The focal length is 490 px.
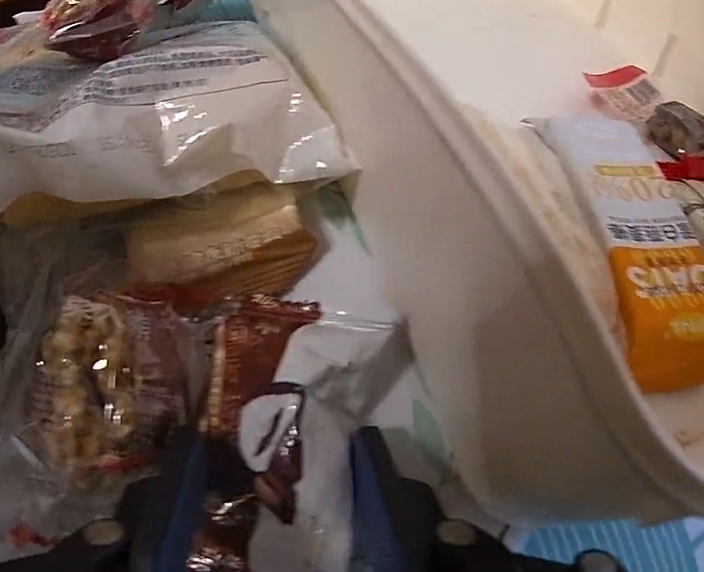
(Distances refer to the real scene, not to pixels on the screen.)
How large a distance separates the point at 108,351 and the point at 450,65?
210 mm

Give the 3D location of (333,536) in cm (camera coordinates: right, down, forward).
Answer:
(-0.3, 5.7, 10.1)

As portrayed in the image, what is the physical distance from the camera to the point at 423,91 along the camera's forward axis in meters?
0.077

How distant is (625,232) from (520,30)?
0.178m

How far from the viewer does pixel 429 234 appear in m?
0.098

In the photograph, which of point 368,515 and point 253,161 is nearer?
point 368,515

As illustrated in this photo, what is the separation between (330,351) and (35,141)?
0.312 feet

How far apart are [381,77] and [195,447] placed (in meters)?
0.089

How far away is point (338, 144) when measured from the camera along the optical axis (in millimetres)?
135

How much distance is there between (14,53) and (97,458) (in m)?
0.155

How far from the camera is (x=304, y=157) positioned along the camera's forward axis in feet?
0.441

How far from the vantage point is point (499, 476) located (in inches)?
3.81

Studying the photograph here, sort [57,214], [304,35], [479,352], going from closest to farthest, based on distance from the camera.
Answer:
[479,352]
[57,214]
[304,35]

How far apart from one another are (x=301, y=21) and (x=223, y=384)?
116 millimetres

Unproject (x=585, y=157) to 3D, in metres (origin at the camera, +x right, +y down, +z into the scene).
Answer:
(0.092, -0.050, 0.171)

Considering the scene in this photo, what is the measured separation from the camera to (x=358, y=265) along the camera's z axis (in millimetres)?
161

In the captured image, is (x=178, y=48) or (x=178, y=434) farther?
(x=178, y=48)

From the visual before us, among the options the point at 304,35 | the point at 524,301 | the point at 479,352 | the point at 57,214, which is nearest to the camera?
the point at 524,301

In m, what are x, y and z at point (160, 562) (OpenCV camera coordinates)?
(-0.030, 0.045, 0.066)

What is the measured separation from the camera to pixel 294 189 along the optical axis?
0.508 ft

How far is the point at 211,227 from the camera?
0.148 m

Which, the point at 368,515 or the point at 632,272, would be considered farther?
the point at 632,272

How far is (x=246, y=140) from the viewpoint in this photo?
132 millimetres
